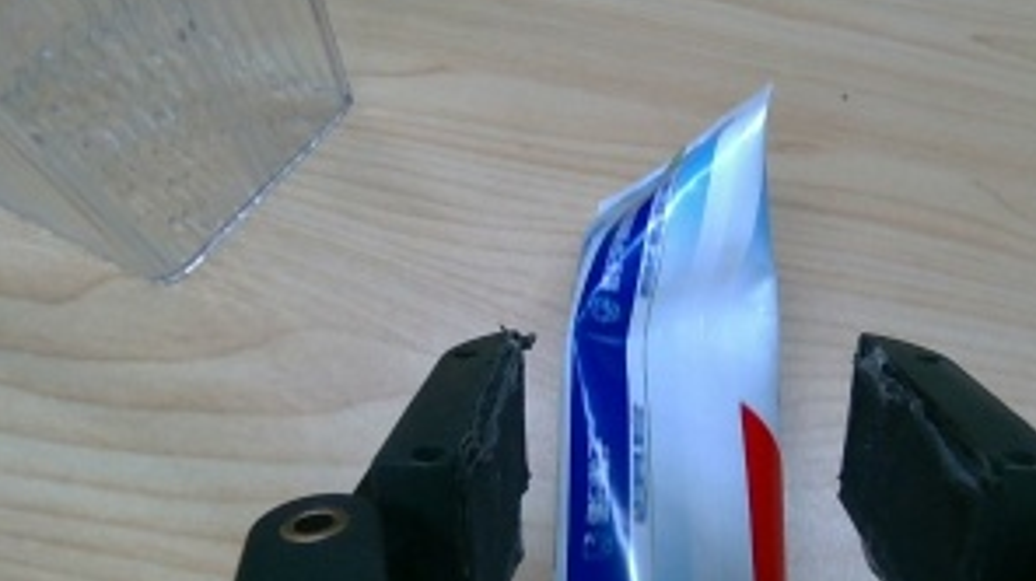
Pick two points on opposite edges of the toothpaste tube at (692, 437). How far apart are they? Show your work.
Real size ≈ 4.0 cm
Edge pixels: (565, 437), (775, 437)
Size in the image = 775 − 565 = 210 px
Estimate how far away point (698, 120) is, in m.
0.221
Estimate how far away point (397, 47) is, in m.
0.237
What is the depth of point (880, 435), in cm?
9.3
